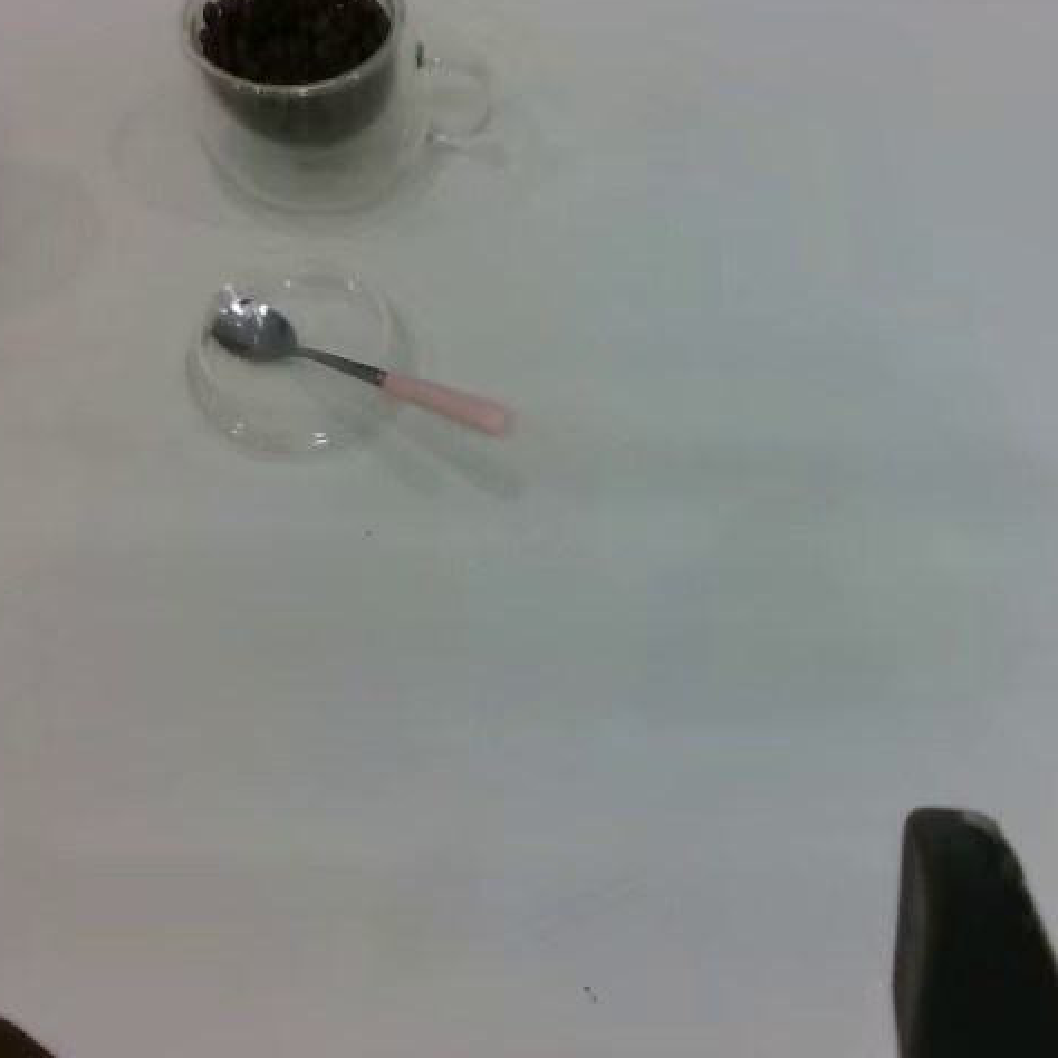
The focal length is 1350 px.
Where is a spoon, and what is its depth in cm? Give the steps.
Location: (253, 331)
Endpoints: (218, 316), (502, 436)
Span in pixels = √((502 − 218)² + (436 − 316)²) = 308 px
True span ≈ 12.8 cm
Distance from the camera = focal length × true span ÷ span in pixels = 1350 × 12.8 ÷ 308 = 56.1 cm
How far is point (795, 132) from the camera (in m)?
0.627
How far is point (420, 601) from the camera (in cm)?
50.4
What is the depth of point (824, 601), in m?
0.513
